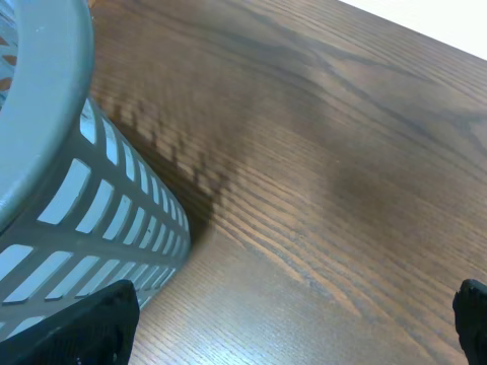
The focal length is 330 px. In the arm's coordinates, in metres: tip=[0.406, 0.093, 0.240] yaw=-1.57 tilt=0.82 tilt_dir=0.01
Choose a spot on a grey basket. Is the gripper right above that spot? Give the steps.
Grey basket: at (26, 132)
Going straight down, the gripper lands at: (292, 304)
Error right in the picture ~ -0.083 m
Error up in the picture ~ 0.048 m
Picture right, in the arm's axes = (cos(yaw), sin(yaw)) = (cos(-1.57), sin(-1.57)) = (0.001, -1.000)
Picture up, in the arm's axes = (-sin(yaw), cos(yaw)) = (1.000, 0.001)
Move = error right * picture right + error up * picture up = -0.083 * (0.001, -1.000) + 0.048 * (1.000, 0.001) = (0.048, 0.083) m
Target = tip + move = (0.406, 0.093) + (0.048, 0.083) = (0.454, 0.176) m
Distance to move = sqrt(0.048**2 + 0.083**2) = 0.096 m
Lined up (within 0.02 m)? 0.096 >= 0.02, so no
